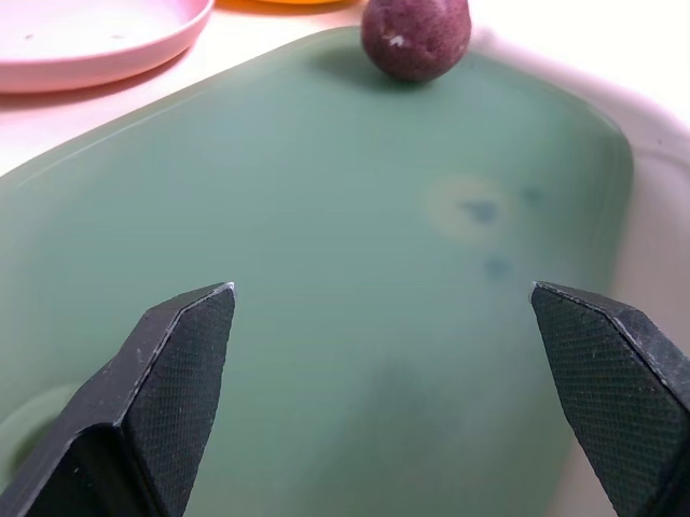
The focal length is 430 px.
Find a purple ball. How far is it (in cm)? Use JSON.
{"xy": [415, 40], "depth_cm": 22.1}
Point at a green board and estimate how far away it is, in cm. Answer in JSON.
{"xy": [353, 415], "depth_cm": 12.0}
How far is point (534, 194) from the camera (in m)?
0.201
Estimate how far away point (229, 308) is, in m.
0.099
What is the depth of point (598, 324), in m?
0.076
